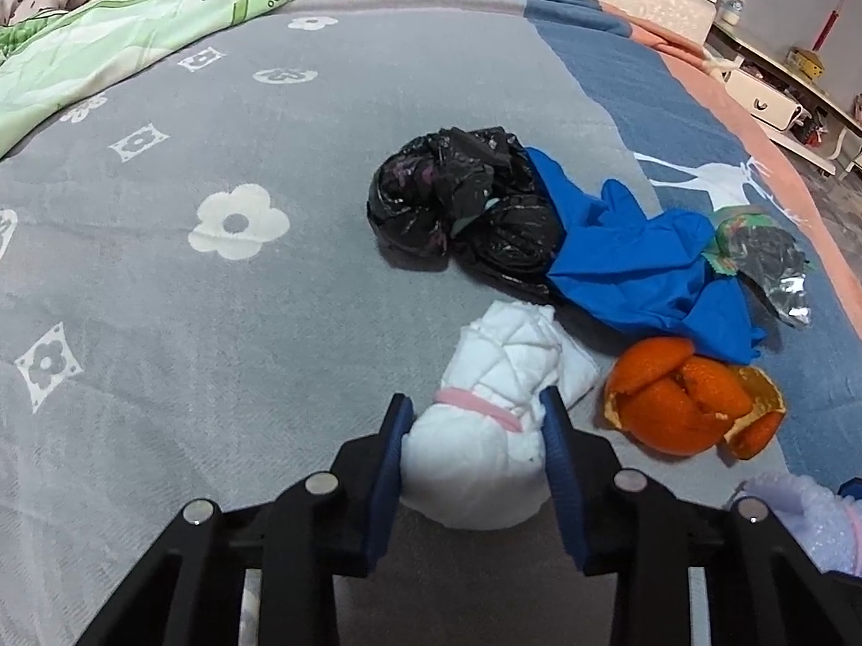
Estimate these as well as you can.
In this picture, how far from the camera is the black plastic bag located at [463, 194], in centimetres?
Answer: 14.6 cm
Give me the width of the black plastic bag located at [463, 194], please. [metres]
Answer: 0.077 m
